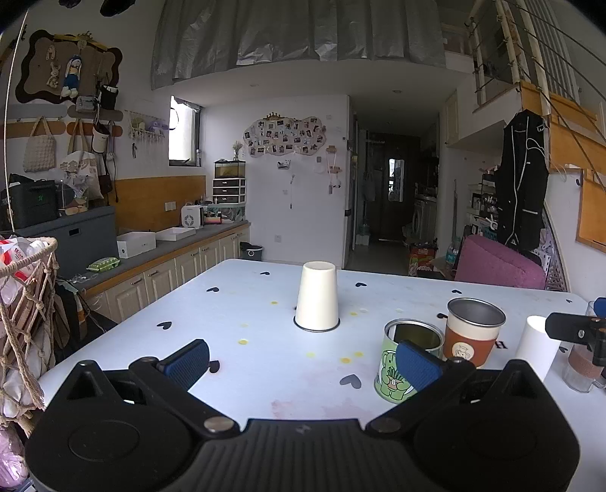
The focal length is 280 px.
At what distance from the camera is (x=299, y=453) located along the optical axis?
0.050 meters

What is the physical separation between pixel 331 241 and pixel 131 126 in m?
2.238

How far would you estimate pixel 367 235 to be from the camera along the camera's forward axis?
14.026 ft

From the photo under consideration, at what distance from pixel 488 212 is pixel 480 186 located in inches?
12.25

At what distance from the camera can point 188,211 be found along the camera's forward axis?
248.9 centimetres

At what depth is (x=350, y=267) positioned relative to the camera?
323.0cm

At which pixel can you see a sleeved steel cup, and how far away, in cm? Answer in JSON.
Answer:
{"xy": [474, 329], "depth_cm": 28.1}

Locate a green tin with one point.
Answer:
[389, 366]

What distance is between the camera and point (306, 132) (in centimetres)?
263.1

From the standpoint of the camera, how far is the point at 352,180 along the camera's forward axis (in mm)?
3116

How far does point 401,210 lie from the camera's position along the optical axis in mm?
4449

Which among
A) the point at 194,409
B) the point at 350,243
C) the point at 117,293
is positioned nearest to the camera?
the point at 194,409

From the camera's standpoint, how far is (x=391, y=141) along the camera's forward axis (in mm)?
4110

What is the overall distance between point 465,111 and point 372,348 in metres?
2.148

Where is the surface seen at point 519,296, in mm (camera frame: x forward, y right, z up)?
(601, 586, -52)

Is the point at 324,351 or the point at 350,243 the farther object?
the point at 350,243

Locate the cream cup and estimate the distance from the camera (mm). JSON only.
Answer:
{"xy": [316, 296], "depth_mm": 451}

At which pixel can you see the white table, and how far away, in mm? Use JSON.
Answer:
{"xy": [265, 371], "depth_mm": 360}

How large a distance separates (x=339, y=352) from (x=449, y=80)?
230.0 centimetres

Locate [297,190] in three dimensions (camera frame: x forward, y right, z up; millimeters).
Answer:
(2842, -54, 900)

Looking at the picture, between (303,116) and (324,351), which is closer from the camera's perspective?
(324,351)
